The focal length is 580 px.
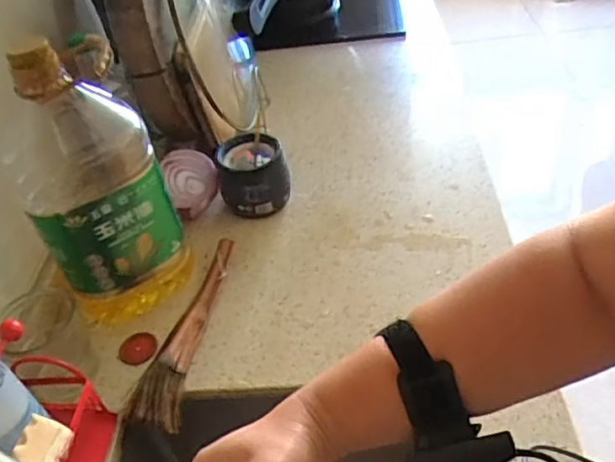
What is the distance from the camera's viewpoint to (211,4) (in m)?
0.947

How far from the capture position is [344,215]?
2.801 ft

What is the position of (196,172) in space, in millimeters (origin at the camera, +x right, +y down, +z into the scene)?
(-165, -86, 861)

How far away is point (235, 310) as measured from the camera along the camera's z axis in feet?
2.423

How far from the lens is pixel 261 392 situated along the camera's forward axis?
65.1 cm

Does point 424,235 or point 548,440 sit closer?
point 548,440

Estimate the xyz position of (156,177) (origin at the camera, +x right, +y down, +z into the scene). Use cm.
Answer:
(-17.4, -6.1, 66.9)

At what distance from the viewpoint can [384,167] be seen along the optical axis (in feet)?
3.021

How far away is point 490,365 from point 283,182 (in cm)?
52.1

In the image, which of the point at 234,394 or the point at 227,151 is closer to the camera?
the point at 234,394

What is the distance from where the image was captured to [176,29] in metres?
0.811

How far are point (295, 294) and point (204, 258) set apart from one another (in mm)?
150

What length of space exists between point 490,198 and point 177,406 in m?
0.512

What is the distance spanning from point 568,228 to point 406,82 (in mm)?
853

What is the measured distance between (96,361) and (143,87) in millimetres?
383

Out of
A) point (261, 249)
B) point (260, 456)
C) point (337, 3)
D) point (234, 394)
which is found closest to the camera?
point (260, 456)

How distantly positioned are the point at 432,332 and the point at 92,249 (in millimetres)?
436

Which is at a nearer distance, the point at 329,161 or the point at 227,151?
the point at 227,151

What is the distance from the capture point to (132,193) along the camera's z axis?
645mm

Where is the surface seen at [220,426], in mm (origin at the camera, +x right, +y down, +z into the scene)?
(-117, 262, 779)

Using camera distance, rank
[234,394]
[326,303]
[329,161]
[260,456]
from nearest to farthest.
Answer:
1. [260,456]
2. [234,394]
3. [326,303]
4. [329,161]

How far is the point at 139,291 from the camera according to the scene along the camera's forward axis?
2.434ft

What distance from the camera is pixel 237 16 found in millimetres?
999
